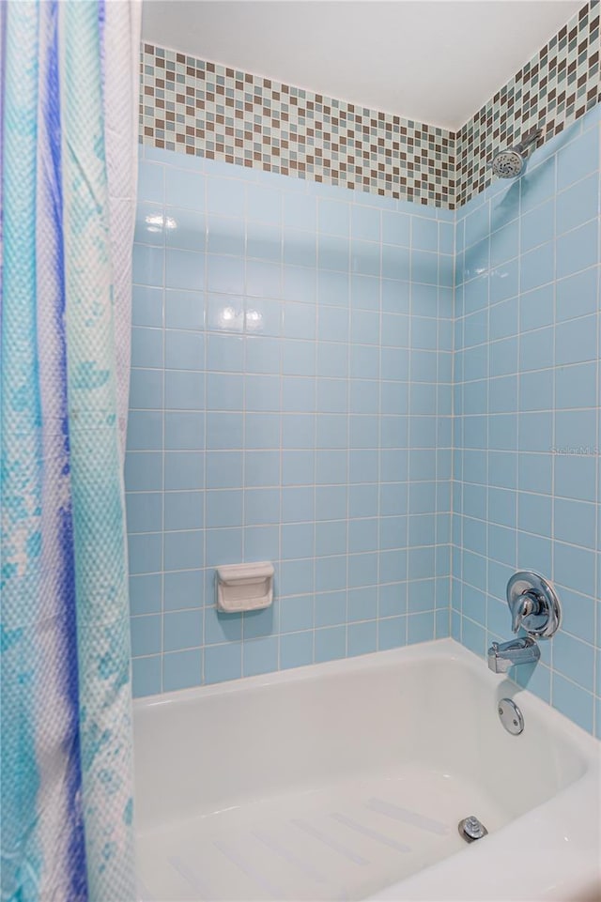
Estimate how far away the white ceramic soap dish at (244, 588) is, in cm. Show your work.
Endpoints: (215, 588), (273, 588)
Physical span ≈ 17.6 cm
Span in pixels = 273 − 215 = 58 px
Focal length ≈ 440 px
Distance = focal length × physical span / span in pixels = 440 × 17.6 / 58 = 133.5 cm
